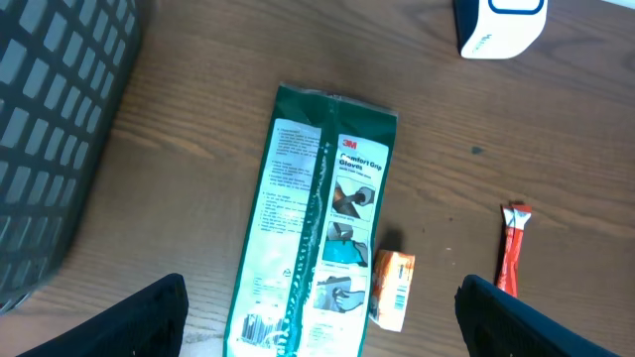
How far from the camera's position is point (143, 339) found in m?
0.078

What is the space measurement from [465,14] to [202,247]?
0.427m

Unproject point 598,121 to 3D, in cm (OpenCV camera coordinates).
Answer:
(38.7, -8.0, 44.3)

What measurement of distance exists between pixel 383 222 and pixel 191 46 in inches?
12.23

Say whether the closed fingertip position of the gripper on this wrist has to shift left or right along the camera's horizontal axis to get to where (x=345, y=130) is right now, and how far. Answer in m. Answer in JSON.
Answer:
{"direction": "right", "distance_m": 0.029}

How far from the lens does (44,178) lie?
25.1 centimetres

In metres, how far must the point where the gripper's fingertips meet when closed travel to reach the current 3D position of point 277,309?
0.236

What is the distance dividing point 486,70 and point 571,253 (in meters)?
0.260

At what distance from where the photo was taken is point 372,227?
344mm

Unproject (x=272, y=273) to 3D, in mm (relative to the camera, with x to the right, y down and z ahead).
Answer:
(-46, 91, 312)

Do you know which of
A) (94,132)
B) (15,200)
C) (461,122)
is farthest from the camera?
(461,122)

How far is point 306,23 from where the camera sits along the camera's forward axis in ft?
1.338

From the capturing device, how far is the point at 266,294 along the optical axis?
1.015 ft

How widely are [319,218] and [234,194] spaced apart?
0.107m

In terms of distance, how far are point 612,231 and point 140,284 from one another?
580 mm

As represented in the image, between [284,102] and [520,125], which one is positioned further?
[520,125]

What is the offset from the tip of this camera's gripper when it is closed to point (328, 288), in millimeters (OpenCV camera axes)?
(10, 73, 221)

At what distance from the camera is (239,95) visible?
15.03 inches

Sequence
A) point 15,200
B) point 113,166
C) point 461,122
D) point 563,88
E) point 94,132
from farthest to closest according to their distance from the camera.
point 563,88, point 461,122, point 113,166, point 94,132, point 15,200

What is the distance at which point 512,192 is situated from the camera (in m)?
0.408

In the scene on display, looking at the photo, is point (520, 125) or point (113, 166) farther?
point (520, 125)

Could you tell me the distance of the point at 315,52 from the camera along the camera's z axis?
1.323 ft

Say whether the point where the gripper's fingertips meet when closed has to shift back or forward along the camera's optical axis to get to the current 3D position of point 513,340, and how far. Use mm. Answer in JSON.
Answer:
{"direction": "back", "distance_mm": 26}

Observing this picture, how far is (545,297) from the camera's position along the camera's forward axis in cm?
39.1

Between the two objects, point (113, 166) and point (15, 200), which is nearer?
point (15, 200)

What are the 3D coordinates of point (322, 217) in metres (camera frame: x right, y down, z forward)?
(0.003, 0.039, 0.322)

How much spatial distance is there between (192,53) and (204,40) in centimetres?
2.2
